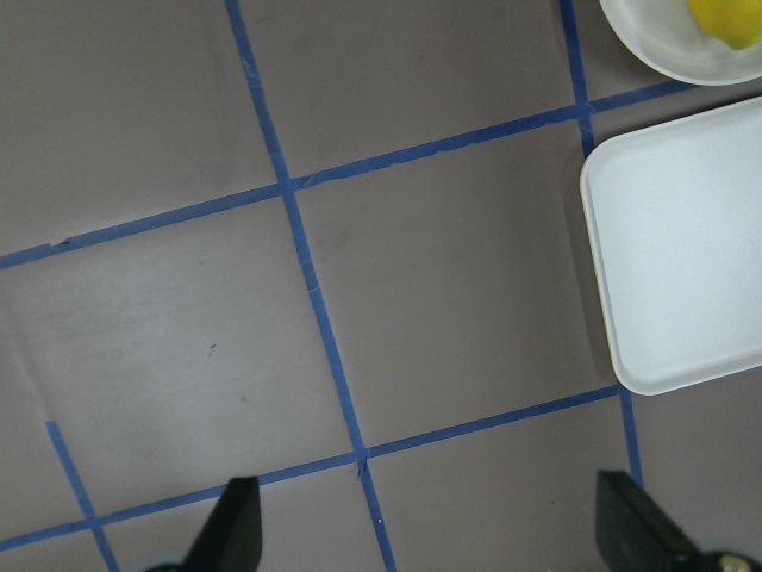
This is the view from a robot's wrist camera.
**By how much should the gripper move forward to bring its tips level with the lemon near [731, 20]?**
248 mm

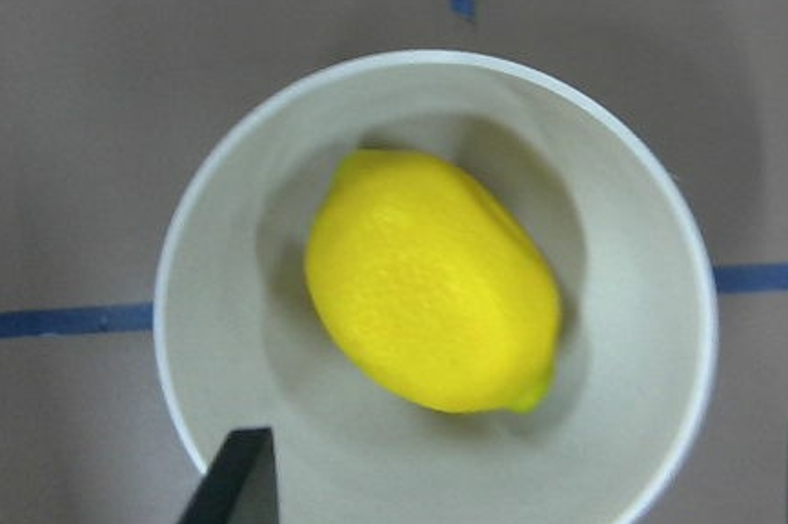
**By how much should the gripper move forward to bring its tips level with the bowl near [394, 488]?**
113 mm

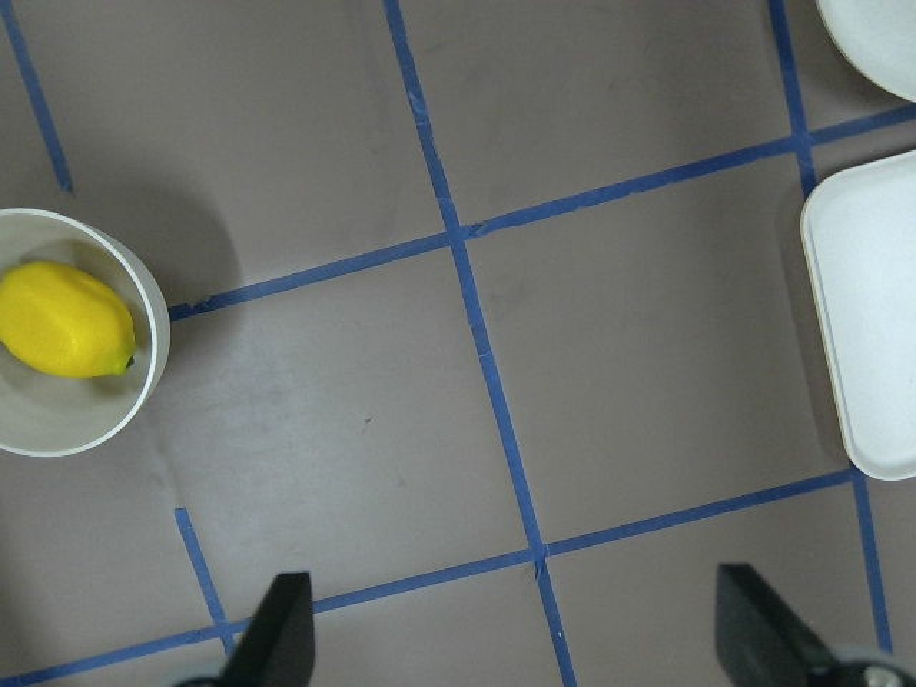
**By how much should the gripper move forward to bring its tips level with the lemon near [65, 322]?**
254 mm

